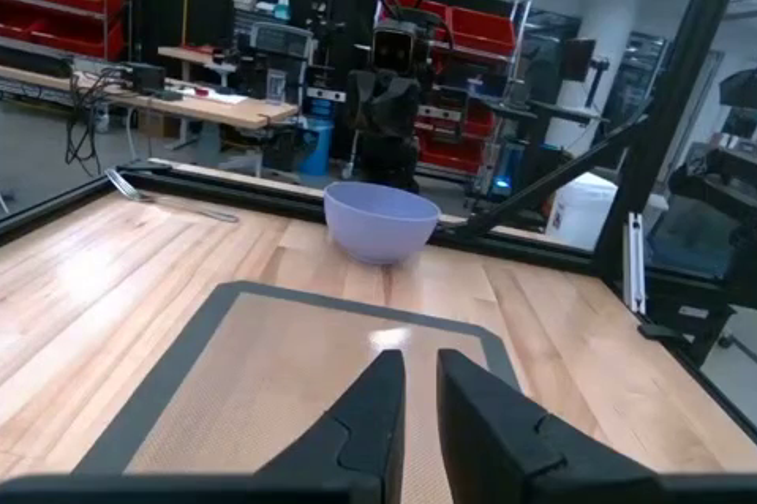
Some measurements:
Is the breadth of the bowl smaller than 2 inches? nope
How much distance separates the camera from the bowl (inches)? 23.5
